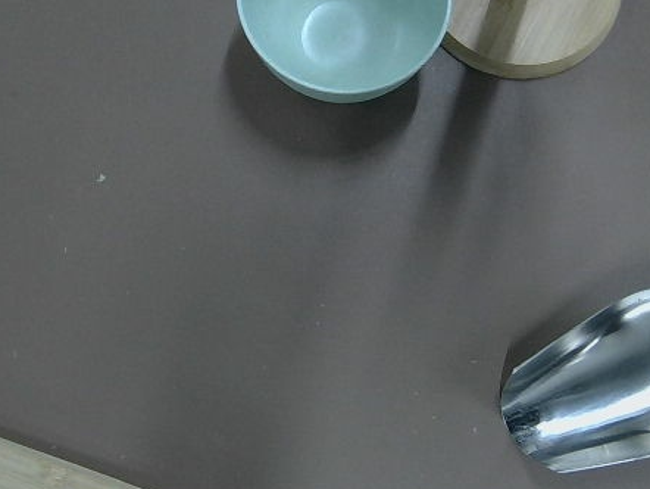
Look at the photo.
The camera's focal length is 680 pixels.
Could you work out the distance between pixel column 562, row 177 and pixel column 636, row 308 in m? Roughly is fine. around 0.10 m
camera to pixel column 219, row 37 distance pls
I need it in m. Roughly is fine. around 0.48 m
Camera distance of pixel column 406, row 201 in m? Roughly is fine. around 0.46 m
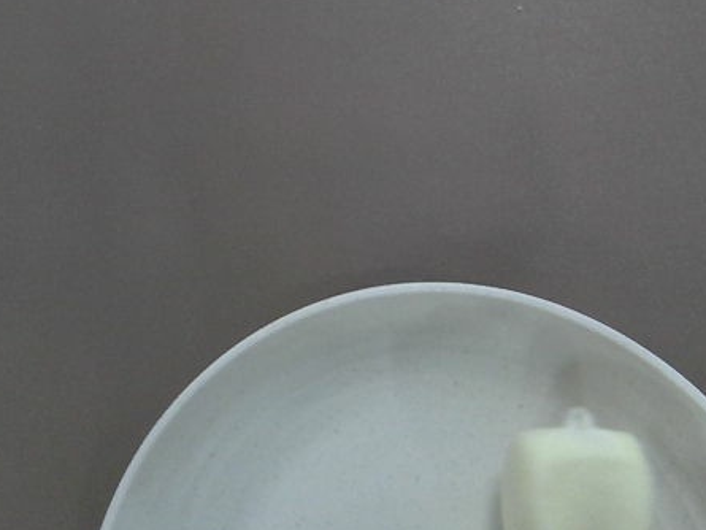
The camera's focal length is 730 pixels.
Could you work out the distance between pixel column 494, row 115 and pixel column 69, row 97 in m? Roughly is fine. around 0.16 m
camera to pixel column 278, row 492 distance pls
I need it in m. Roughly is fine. around 0.23 m
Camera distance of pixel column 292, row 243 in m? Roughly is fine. around 0.25 m
